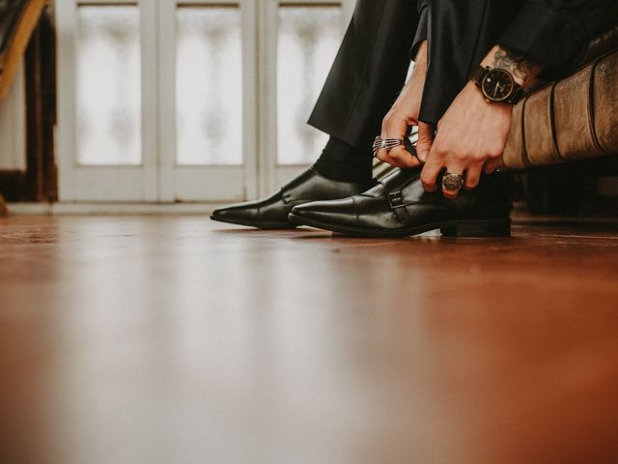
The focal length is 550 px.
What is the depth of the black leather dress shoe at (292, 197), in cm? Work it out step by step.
Opposite edges: (210, 218), (374, 180)
Actual span across the view ≈ 33.2 cm
Apparent span = √((374 - 210)² + (218 - 180)²) = 168 px
Depth = focal length × actual span / apparent span = 550 × 33.2 / 168 = 108.7 cm
